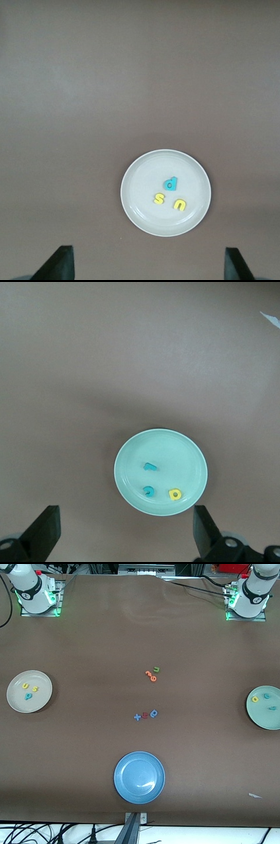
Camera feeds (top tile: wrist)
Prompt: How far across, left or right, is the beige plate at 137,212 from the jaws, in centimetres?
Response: 5.6 cm to the left.

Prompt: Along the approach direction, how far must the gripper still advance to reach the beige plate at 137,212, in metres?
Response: 0.412 m or so.

